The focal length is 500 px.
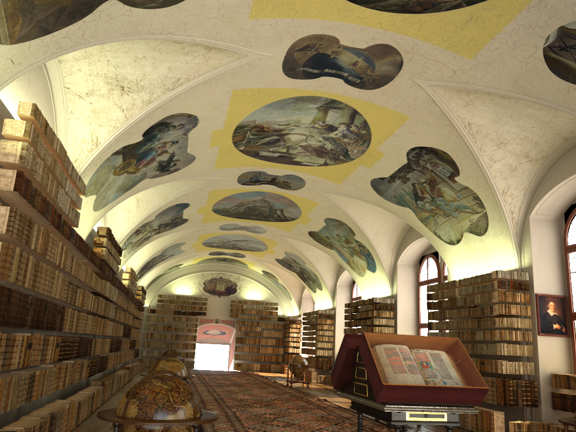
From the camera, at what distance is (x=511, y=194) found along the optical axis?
1246 centimetres

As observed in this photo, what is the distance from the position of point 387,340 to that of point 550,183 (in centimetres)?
829

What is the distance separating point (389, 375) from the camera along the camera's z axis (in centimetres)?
539

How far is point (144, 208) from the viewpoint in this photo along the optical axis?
17797 millimetres

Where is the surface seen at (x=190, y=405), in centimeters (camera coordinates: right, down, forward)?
(-103, 189, 525)

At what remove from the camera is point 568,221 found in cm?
1241

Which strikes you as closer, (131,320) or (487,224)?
(487,224)

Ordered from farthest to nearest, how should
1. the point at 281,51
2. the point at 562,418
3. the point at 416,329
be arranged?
the point at 416,329 > the point at 281,51 > the point at 562,418

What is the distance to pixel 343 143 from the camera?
14.0 m

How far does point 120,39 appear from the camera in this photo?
762cm

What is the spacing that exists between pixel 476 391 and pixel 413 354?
0.77 metres

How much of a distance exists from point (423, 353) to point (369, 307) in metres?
14.7

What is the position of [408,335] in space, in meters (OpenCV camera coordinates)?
(1.46, 1.33, 6.04)

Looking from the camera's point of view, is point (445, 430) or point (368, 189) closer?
point (445, 430)

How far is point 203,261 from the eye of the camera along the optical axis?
3559 centimetres

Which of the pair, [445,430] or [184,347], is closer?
[445,430]

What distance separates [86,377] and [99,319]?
1.75 metres

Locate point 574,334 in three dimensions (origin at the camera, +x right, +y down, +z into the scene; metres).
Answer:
(6.82, 2.60, 11.89)

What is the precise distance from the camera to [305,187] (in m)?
18.0

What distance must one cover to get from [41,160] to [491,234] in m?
11.0

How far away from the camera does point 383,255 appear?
65.7 feet

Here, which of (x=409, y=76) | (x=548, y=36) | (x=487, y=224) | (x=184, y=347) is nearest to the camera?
(x=548, y=36)

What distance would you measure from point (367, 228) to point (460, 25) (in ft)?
37.1
